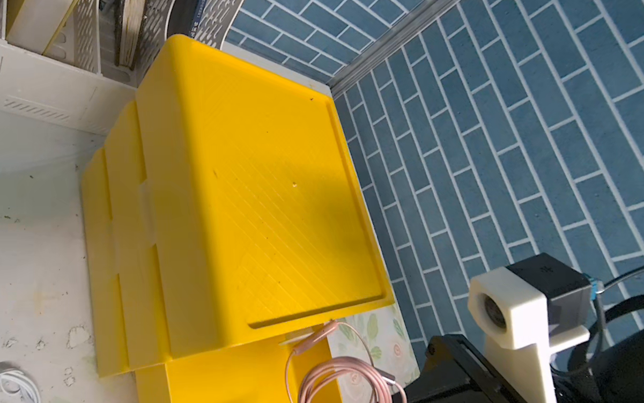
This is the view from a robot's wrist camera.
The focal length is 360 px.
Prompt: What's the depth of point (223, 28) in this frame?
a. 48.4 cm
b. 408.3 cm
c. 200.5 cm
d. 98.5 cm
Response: a

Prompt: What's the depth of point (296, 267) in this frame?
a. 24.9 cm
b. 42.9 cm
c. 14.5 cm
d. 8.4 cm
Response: a

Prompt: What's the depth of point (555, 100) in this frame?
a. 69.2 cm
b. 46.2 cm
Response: a

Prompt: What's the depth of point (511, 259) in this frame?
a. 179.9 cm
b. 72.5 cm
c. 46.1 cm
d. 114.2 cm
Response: b

